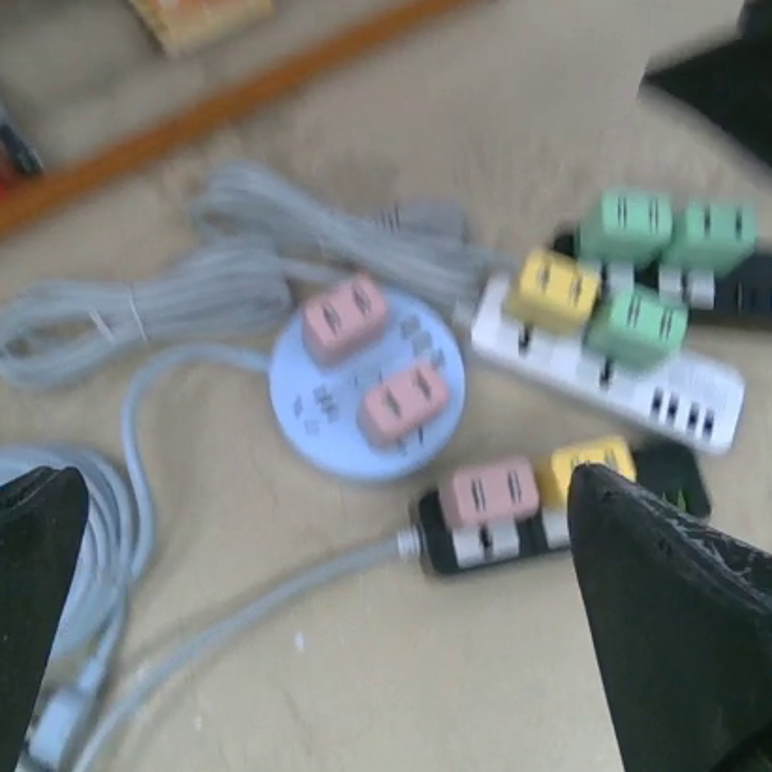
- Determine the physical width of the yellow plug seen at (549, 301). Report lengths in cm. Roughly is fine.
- 4 centimetres.
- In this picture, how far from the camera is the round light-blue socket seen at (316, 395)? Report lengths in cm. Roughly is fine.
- 44 centimetres.
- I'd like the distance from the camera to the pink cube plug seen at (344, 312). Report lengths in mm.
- 406 millimetres.
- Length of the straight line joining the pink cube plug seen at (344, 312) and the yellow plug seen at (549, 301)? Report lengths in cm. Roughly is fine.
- 11 centimetres.
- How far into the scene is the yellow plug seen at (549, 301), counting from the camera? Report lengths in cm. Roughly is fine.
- 42 centimetres.
